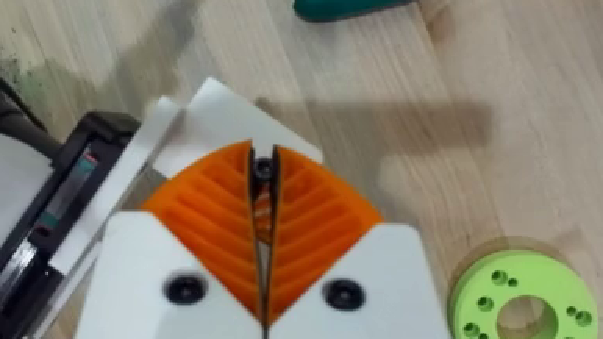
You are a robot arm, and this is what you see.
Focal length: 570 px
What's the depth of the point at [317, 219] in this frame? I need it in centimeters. ~14.4 centimeters
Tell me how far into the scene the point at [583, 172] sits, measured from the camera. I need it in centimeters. ~39.2 centimeters
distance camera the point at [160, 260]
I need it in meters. ~0.123 meters
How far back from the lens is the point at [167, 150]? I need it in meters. ~0.206 meters
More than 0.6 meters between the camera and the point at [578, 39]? No
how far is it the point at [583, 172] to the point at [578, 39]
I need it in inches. ~3.4 inches
